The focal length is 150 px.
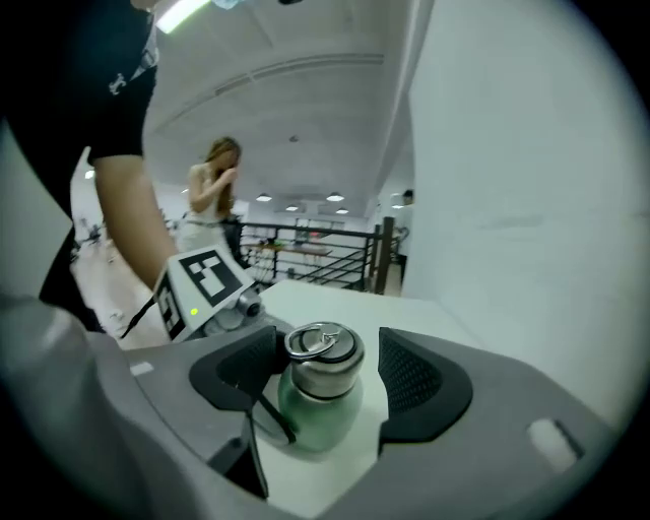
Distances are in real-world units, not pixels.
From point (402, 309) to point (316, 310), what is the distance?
28.1 centimetres

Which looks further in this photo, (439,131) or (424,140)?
(424,140)

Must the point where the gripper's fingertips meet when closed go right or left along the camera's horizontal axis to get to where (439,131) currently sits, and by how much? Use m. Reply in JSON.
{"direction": "right", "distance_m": 0.509}

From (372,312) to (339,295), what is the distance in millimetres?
134

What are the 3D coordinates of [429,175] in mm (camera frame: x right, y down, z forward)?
(515, -398, 630)

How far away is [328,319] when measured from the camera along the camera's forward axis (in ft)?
1.22

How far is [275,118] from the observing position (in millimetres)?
2606

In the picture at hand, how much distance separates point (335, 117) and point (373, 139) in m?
1.12

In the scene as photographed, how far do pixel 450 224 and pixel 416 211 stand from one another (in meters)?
0.36

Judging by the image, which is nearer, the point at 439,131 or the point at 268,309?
the point at 268,309

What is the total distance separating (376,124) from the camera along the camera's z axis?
2568 millimetres

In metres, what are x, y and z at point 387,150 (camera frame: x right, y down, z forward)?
(0.778, -1.315, 1.641)

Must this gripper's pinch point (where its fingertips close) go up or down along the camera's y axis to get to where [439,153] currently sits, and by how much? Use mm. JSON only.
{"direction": "up", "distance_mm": 498}

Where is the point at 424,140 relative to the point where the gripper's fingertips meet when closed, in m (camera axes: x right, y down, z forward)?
(0.546, -0.681, 0.533)

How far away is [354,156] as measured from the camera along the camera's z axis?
4.04 meters

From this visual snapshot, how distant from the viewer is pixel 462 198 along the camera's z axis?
0.39 meters

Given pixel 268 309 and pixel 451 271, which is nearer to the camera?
pixel 268 309

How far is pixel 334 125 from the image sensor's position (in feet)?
9.20

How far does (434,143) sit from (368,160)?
4.38m

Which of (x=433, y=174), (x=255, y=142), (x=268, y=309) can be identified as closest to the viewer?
(x=268, y=309)

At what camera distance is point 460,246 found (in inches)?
16.00

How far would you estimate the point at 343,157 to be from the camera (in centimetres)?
417.8

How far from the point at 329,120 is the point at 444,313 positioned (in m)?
3.80

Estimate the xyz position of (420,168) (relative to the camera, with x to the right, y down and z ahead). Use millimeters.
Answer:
(538, -492, 718)

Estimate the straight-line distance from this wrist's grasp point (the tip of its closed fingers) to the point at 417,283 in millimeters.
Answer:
768

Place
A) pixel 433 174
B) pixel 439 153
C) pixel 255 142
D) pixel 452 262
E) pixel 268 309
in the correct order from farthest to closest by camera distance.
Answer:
pixel 255 142
pixel 433 174
pixel 439 153
pixel 452 262
pixel 268 309

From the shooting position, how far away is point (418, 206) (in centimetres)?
77.1
